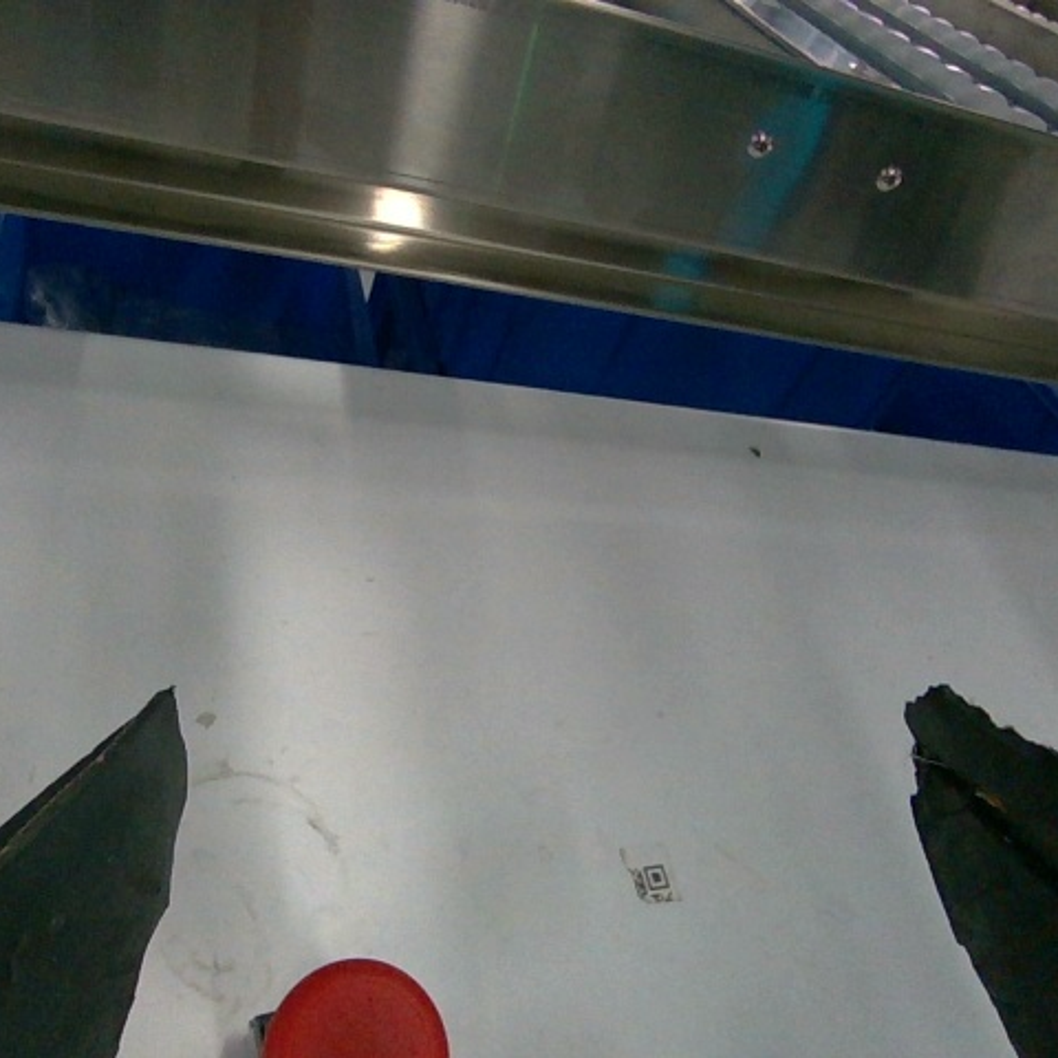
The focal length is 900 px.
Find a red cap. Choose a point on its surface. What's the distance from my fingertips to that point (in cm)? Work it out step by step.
Where the fingertips would meet: at (537, 753), depth: about 10.0 cm
Red cap: at (358, 1008), depth: about 18.0 cm
Ahead = object depth - fingertip depth = 18.0 - 10.0 = 8.0 cm
Right of the fingertips: about -2.9 cm
Down from the fingertips: about 7.0 cm
Straight-line distance = sqrt(ahead^2 + right^2 + down^2) = sqrt(8.0^2 + (-2.9)^2 + 7.0^2) = 11.0 cm
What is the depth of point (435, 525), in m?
0.361
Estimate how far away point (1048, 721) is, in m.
0.407
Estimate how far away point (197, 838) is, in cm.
26.3
